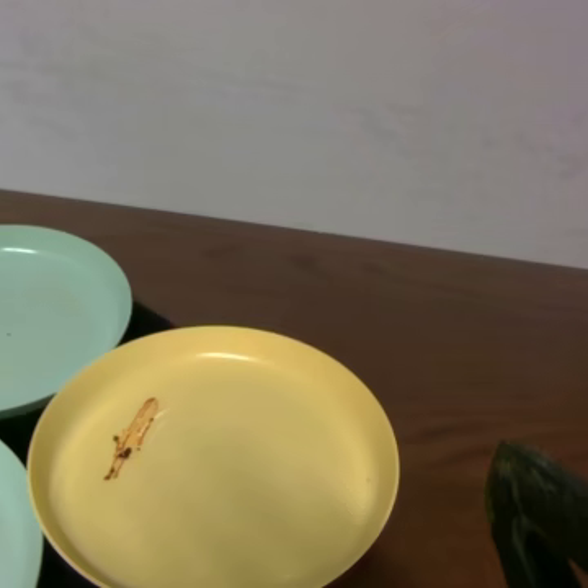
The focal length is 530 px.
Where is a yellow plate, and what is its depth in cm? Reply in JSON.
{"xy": [245, 503], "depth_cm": 26.7}
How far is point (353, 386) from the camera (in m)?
0.31
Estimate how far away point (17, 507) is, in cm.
25.3
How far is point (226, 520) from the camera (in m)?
0.26
